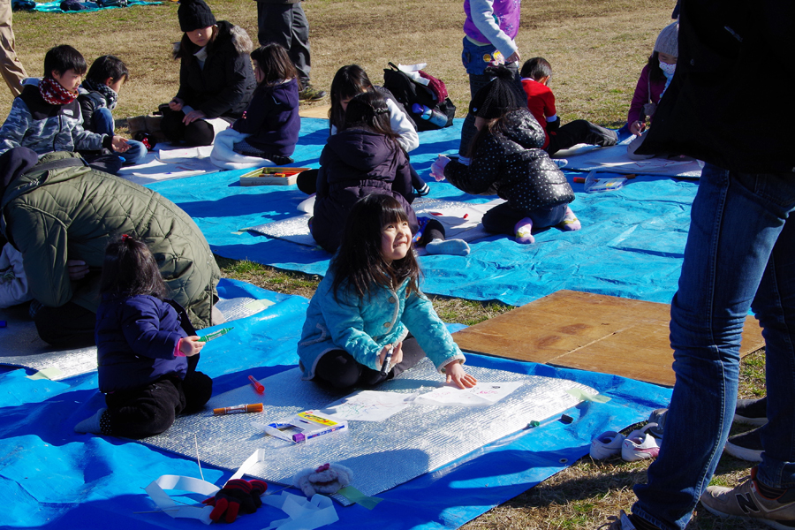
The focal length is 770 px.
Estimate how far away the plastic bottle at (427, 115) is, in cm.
815.6
